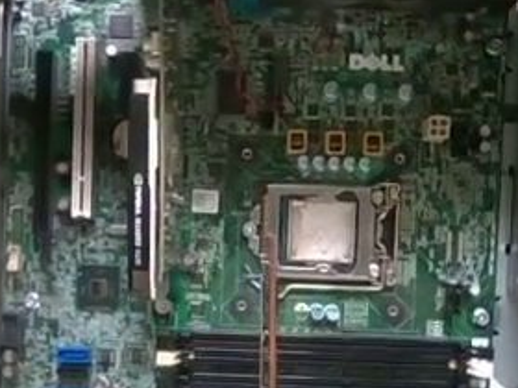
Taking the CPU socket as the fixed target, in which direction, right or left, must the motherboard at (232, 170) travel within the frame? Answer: right
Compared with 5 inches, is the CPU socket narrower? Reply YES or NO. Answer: YES
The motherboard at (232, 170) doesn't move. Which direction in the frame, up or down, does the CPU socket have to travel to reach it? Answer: up
